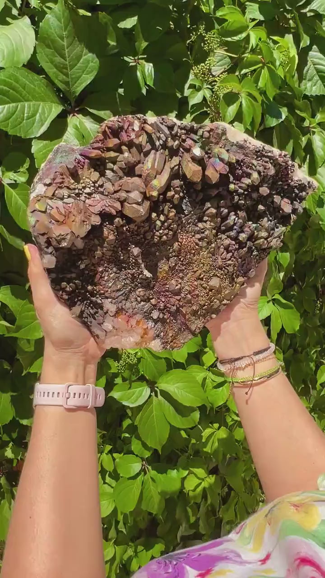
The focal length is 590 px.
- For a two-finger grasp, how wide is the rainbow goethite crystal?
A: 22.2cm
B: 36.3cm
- A
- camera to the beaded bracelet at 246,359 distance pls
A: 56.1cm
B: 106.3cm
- A
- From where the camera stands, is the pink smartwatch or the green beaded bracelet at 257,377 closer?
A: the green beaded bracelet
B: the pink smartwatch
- B
